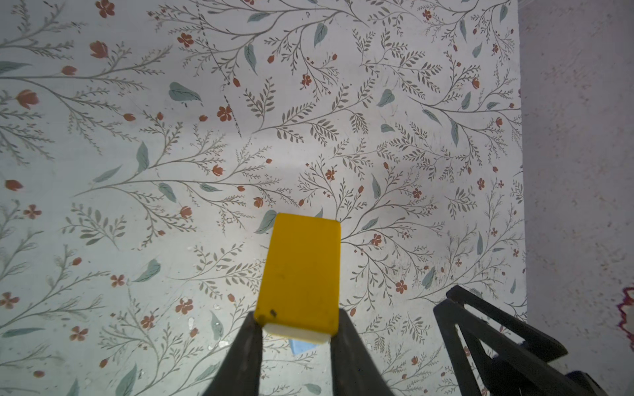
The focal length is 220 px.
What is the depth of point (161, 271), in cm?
23.3
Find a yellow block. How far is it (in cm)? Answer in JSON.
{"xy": [298, 300], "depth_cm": 8.1}
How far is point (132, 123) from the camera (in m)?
0.227
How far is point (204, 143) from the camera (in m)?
0.246
